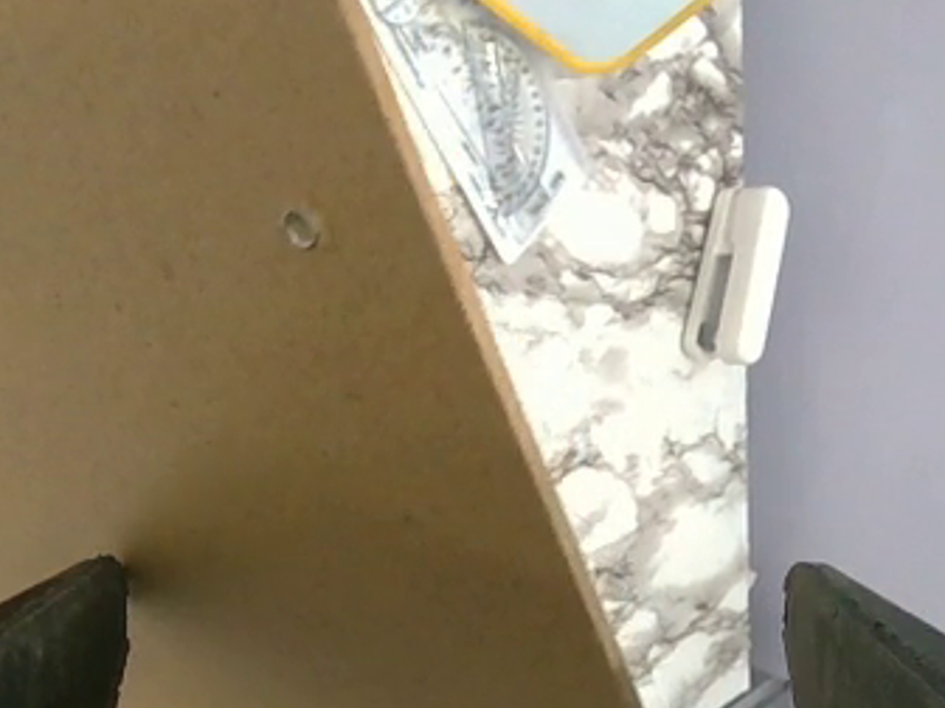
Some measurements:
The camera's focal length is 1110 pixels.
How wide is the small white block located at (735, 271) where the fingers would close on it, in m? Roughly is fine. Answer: About 0.05 m, judging by the image.
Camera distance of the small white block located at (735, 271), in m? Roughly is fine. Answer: 0.64 m, roughly.
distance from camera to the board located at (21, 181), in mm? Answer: I'd estimate 124 mm.
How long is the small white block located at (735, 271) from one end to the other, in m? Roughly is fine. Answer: Roughly 0.10 m at its longest.
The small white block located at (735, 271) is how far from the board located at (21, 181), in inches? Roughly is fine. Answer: ~22 in
